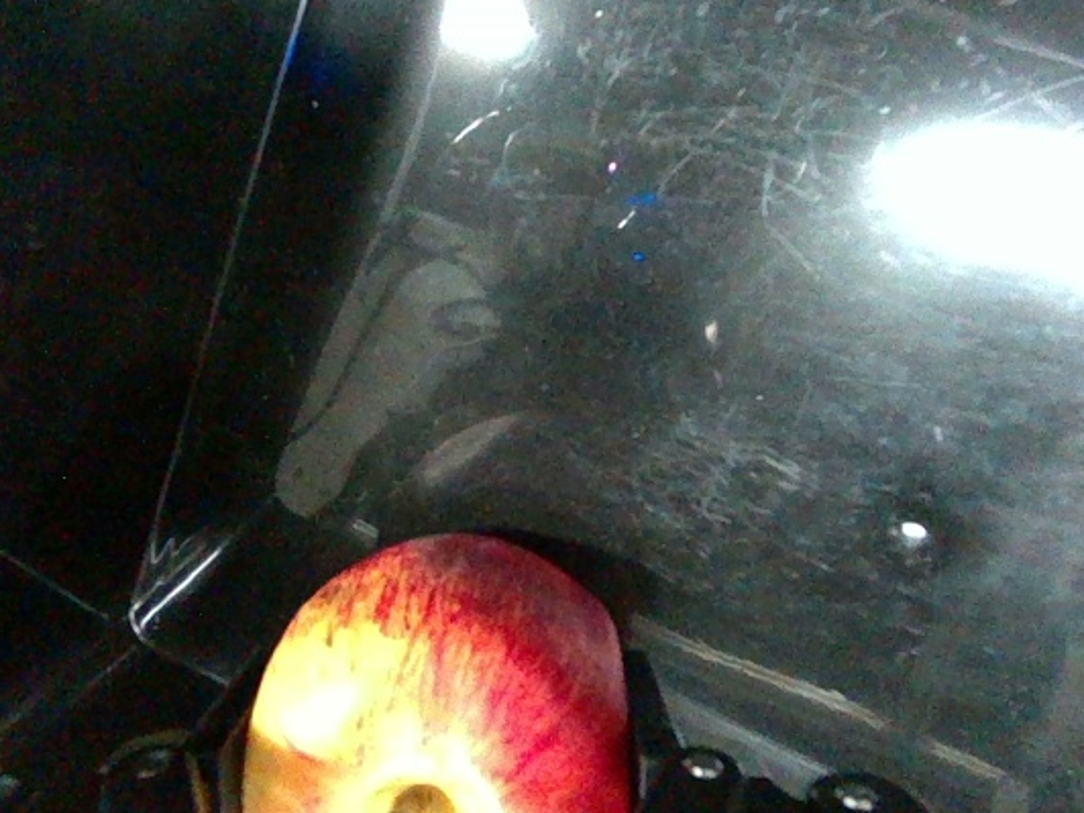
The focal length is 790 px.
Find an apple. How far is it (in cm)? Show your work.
Pixel: (437, 748)
Edges: (251, 715), (626, 715)
Size in the image = 626 - 251 = 375 px
Real size ≈ 6.2 cm
Depth = focal length * real size / size in the image = 790 * 6.2 / 375 = 13.1 cm
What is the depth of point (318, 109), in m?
0.15
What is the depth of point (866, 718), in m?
0.17
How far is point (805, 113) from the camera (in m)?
0.14
